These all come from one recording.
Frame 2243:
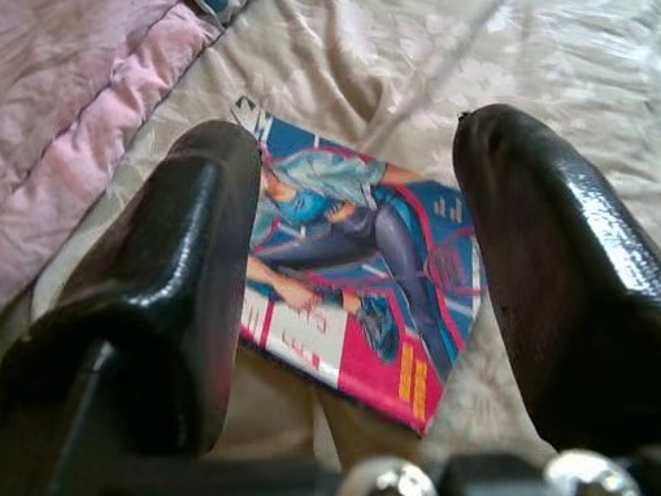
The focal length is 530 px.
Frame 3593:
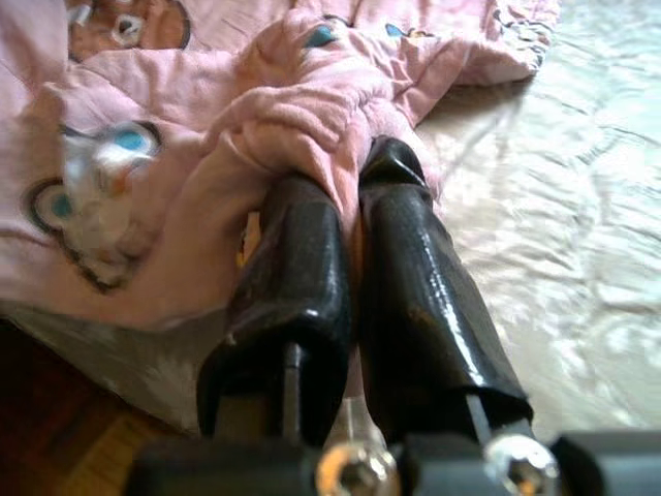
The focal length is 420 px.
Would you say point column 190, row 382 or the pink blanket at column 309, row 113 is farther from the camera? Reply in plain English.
Point column 190, row 382 lies farther out.
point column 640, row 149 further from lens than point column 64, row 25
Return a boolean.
True
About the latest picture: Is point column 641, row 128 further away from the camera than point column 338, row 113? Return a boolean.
True
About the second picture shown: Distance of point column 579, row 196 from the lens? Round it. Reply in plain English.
Approximately 51 cm.
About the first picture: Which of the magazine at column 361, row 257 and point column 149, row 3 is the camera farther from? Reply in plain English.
That's point column 149, row 3.
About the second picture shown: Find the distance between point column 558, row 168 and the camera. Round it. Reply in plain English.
About 53 cm from the camera.
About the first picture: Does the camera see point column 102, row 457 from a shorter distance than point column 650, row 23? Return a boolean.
True
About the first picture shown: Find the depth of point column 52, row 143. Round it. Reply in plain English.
Maybe 33 cm.
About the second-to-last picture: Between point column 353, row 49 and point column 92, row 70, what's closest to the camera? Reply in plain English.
Point column 92, row 70 sits closer.
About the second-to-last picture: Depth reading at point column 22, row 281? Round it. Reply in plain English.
Depth: 30 cm.
